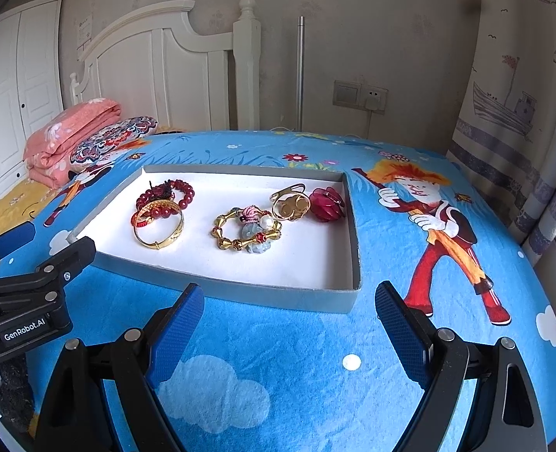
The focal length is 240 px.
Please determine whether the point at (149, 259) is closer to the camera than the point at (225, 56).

Yep.

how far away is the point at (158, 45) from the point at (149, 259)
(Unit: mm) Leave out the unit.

1032

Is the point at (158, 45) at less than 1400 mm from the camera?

Yep.

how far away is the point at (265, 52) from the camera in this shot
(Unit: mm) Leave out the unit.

679

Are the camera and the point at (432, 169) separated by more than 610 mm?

Nope.

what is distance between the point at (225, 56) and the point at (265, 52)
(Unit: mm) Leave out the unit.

148

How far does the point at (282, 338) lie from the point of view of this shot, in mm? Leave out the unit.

157

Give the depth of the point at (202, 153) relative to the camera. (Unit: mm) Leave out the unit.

419

